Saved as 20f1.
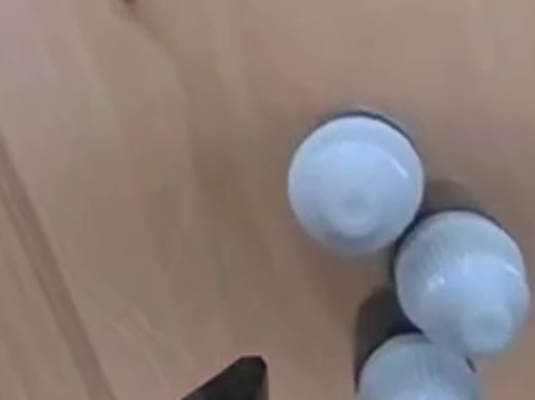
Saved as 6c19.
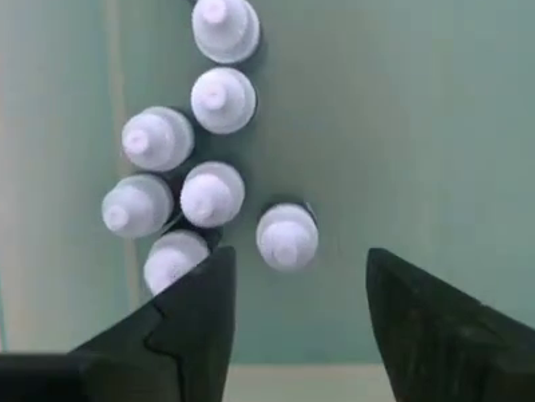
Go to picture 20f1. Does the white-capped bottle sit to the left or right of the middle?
Right
